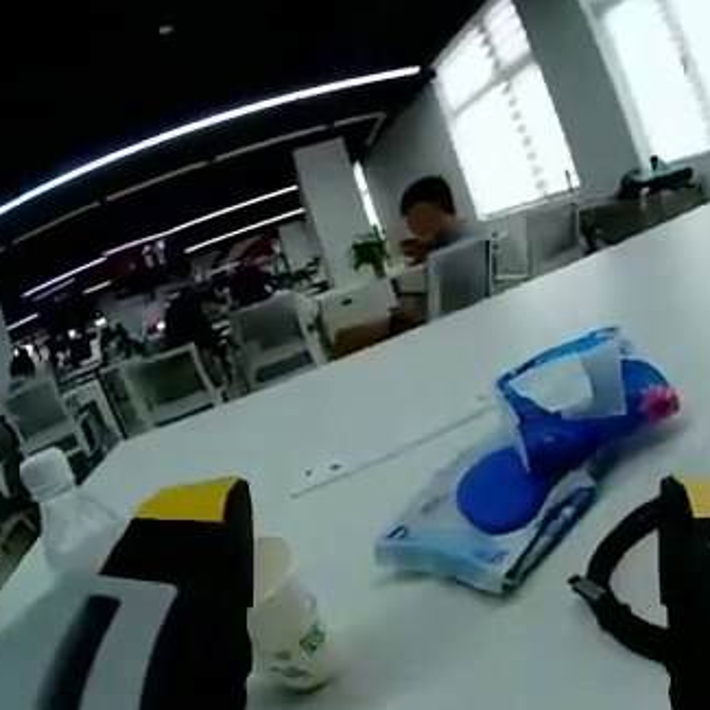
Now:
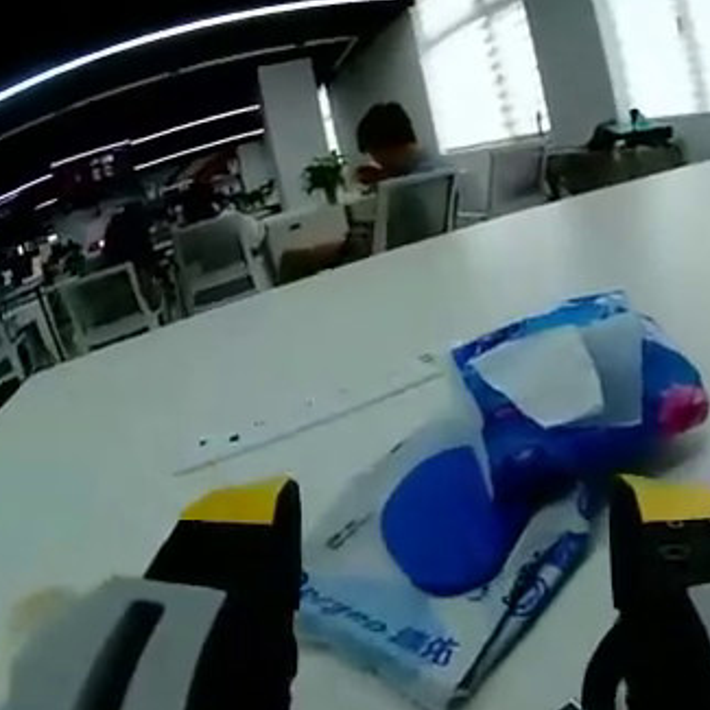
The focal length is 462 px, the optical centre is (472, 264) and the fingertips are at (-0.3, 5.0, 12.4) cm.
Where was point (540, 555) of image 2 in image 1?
[561, 501]
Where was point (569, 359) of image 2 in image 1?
[572, 374]
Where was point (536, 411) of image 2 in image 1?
[554, 408]
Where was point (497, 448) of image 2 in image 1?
[530, 437]
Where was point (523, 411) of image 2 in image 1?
[546, 409]
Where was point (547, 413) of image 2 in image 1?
[561, 409]
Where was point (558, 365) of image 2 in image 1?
[565, 379]
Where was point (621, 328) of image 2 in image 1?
[606, 351]
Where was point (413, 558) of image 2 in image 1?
[478, 513]
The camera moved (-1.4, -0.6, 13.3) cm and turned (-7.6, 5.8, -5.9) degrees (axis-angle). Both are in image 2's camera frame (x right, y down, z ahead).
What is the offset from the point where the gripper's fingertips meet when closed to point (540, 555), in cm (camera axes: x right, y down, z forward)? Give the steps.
Match in image 1: (561, 501)
Lens distortion: too large to triangulate
Depth ≈ 18.6 cm
Right of the camera ≈ 3.3 cm
Down from the camera ≈ 13.8 cm
Offset = (right, down, depth) - fingertips = (3.3, 13.8, 18.6) - (-0.3, 5.0, 12.4) = (3.6, 8.8, 6.2) cm
Between the fingers? no
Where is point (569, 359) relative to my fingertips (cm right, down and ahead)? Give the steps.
Match in image 1: (572, 374)
Lens distortion: too large to triangulate
Depth ≈ 23.2 cm
Right of the camera ≈ 5.0 cm
Down from the camera ≈ 4.9 cm
Offset = (right, down, depth) - fingertips = (5.0, 4.9, 23.2) - (-0.3, 5.0, 12.4) = (5.3, -0.1, 10.8) cm
Between the fingers? no
